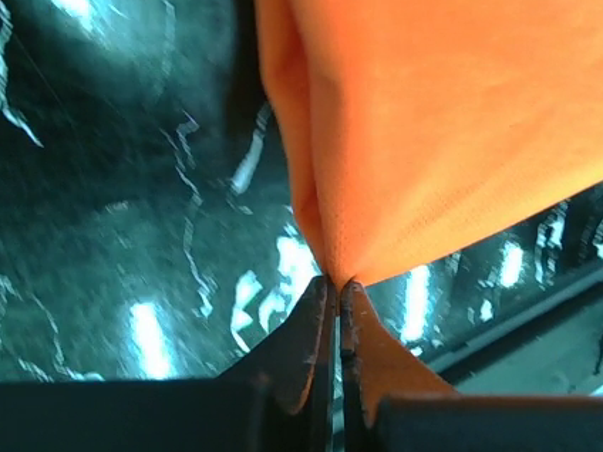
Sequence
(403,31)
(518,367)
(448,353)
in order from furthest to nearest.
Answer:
(518,367), (448,353), (403,31)

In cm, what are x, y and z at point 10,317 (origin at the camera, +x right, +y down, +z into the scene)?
(-7.6, 2.4, 15.0)

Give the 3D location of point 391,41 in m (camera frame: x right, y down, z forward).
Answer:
(0.022, -0.044, 0.130)

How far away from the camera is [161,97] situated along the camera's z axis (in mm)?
142

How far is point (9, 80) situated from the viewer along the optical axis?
0.406 feet

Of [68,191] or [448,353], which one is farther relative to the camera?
[448,353]

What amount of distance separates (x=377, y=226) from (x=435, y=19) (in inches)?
2.14

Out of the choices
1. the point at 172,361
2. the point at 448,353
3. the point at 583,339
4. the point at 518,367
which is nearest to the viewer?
the point at 172,361

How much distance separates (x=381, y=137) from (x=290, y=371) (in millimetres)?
68

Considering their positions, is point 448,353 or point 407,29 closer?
point 407,29

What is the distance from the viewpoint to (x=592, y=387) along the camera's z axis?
1.417 feet

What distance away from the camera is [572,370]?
1.278ft

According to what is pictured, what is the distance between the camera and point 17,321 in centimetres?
15.2

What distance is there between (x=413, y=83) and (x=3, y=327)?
0.404ft

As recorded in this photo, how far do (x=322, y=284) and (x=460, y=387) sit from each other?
210 mm

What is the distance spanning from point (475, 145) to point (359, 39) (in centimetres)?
4.9

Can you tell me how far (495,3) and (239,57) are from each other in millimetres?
71

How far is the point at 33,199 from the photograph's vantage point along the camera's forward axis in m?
0.139

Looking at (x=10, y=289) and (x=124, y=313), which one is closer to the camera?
(x=10, y=289)

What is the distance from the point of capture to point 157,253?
164mm

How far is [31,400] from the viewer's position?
3.6cm

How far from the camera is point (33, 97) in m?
0.128

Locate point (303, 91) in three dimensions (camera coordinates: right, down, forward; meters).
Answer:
(0.001, -0.032, 0.133)
